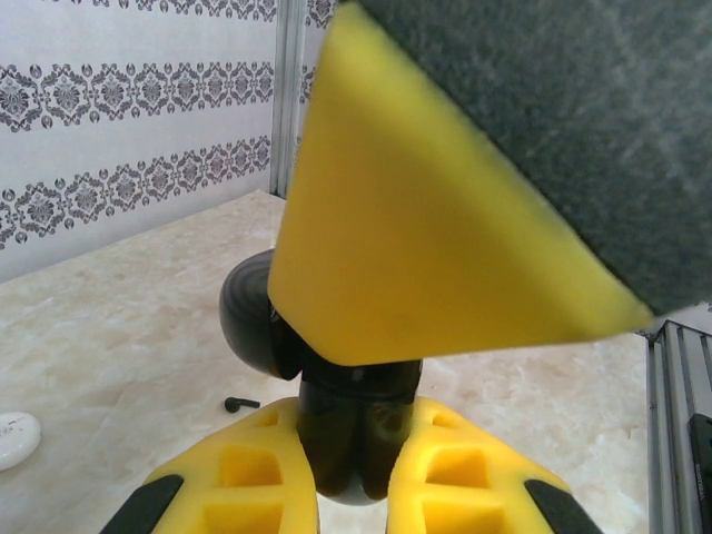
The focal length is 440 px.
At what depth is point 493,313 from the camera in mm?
42

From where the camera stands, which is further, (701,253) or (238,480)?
(238,480)

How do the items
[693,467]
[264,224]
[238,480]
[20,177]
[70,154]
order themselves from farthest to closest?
1. [264,224]
2. [70,154]
3. [20,177]
4. [693,467]
5. [238,480]

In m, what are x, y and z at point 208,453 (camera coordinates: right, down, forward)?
(-0.022, 0.029, 0.069)

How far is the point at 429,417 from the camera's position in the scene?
3.21 inches

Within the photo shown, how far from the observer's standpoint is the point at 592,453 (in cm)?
42.0

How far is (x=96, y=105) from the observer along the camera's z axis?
0.56 m

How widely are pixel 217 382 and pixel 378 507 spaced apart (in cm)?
19.5

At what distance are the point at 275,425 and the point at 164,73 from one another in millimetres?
681

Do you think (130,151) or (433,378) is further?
(130,151)

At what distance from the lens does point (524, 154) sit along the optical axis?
1.37 inches

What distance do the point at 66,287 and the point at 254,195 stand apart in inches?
15.74

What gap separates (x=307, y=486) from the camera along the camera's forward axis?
62mm

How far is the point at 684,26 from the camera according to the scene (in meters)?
0.03

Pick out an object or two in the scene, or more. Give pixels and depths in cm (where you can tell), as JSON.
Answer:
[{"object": "yellow wedge", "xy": [412, 246], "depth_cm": 4.3}, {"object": "glossy black case", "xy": [354, 427], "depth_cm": 7.4}, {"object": "marble table", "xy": [135, 346], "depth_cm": 46.2}, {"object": "tiny black earbud", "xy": [239, 404], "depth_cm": 41.0}, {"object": "white puck", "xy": [17, 437]}]

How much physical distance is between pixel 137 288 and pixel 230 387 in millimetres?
212

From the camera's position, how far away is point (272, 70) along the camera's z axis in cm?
80.6

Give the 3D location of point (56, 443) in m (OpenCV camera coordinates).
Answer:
(-0.240, 0.142, 0.355)
